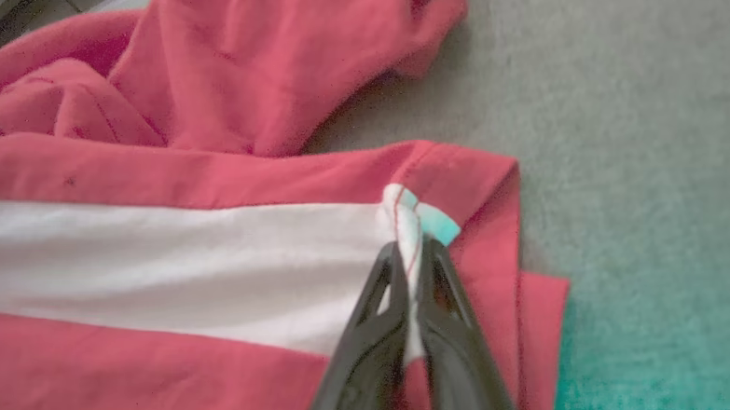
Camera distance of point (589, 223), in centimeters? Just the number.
10.1
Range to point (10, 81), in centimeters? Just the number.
20.7
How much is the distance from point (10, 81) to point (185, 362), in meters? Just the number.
0.171
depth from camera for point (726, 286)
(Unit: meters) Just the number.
0.083
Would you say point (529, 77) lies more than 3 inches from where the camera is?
Yep
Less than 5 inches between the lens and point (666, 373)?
Yep
